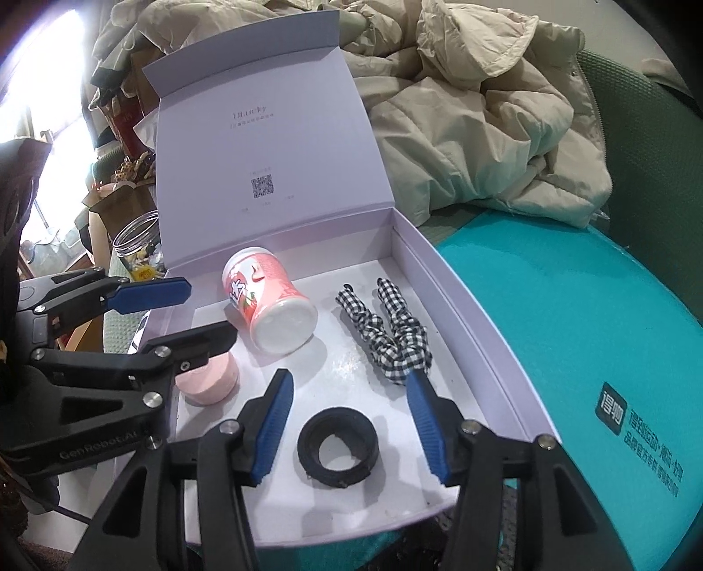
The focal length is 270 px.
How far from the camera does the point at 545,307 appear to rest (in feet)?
0.680

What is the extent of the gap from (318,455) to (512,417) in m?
0.111

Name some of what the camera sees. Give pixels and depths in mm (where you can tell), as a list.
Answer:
- checked scrunchie (382, 336): 173 mm
- pink peach cup (268, 303): 167 mm
- teal mat (593, 330)
- beige jacket (483, 110): 226 mm
- open lilac box (462, 308): 158 mm
- round pink compact (209, 380): 164 mm

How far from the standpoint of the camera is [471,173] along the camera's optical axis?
0.261m

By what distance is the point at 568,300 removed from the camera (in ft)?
0.684

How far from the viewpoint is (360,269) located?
0.853 ft

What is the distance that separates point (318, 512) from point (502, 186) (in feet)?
1.160

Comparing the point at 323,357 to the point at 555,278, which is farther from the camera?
the point at 555,278

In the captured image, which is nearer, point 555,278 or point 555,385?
point 555,385

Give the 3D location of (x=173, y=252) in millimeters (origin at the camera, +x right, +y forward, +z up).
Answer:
(-165, 212, 49)

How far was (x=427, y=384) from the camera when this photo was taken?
0.104 meters

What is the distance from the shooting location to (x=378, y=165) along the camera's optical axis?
22.4 cm

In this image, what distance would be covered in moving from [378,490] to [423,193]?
288mm

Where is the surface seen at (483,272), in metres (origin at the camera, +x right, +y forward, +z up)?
(0.135, 0.246, 0.033)

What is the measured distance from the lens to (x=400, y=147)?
25.9 cm

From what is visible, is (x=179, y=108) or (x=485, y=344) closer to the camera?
(x=485, y=344)

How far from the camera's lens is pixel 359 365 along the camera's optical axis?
0.187 metres

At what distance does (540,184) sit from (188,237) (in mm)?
428
